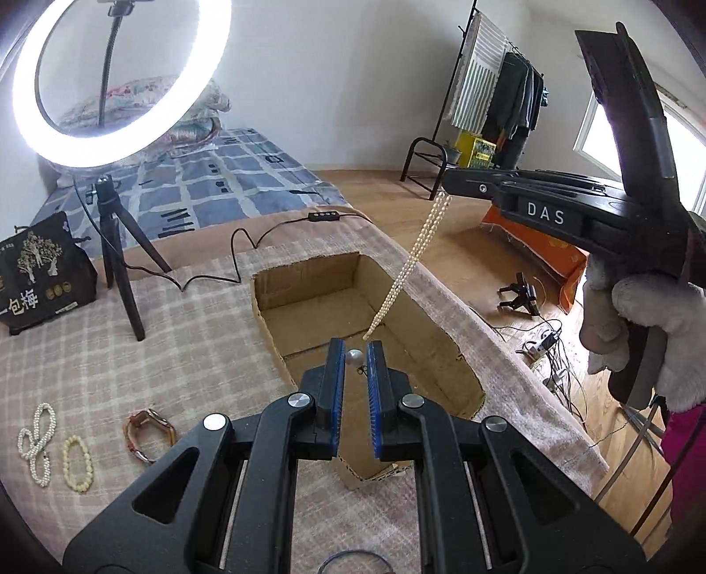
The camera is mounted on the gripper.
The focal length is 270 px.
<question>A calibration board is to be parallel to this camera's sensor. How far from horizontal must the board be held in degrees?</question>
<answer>48°</answer>
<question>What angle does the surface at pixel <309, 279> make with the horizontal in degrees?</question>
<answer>78°</answer>
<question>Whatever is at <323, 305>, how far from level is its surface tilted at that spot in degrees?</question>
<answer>2°</answer>
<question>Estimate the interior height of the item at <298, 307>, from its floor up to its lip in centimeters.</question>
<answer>5.6 cm</answer>
